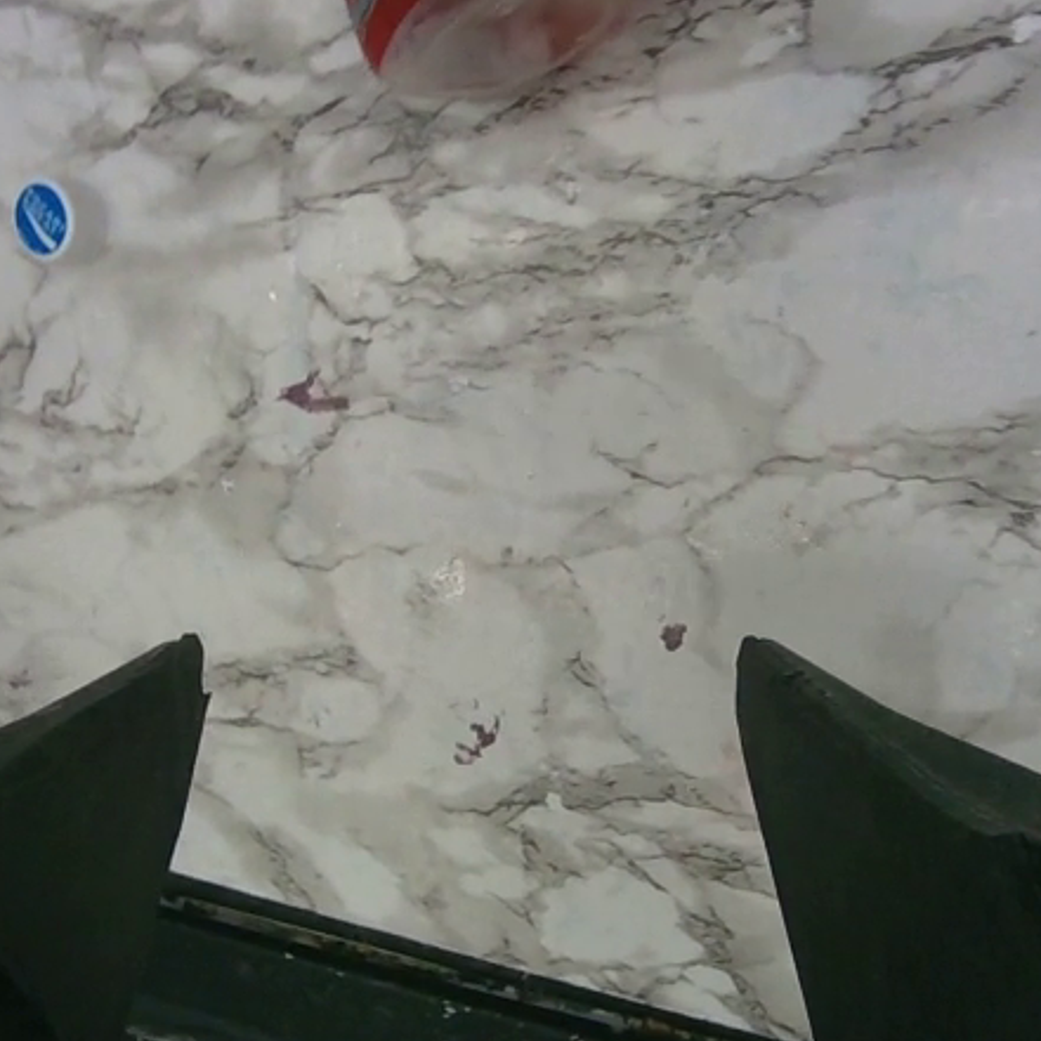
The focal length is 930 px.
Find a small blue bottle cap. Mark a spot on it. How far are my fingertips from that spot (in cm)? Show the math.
Where the fingertips would meet: at (466, 666), depth ≈ 14.9 cm
Small blue bottle cap: at (41, 208), depth ≈ 32.8 cm
Ahead = object depth - fingertip depth = 32.8 - 14.9 = 17.9 cm
Right of the fingertips ≈ -15.9 cm
Down from the fingertips ≈ -14.0 cm
Distance = √(ahead² + right² + down²) = √(17.9² + (-15.9)² + (-14.0)²) = 27.7 cm
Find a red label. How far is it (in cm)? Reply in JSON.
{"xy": [383, 8], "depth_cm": 21.2}
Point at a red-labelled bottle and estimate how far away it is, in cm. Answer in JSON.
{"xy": [440, 31], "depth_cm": 22.2}
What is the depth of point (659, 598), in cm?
29.5
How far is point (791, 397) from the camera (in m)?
0.267
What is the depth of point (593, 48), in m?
0.261
